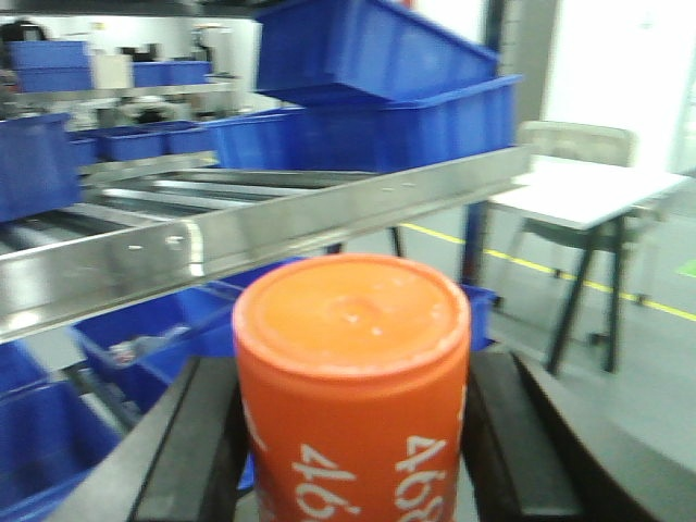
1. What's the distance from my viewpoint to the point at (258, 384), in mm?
roughly 86mm
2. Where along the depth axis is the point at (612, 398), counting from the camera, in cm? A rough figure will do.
roughly 269cm
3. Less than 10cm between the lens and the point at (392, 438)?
yes
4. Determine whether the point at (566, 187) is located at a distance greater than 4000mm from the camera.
no
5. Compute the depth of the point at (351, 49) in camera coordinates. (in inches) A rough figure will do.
roughly 39in
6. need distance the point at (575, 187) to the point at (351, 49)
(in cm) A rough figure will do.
roughly 167cm
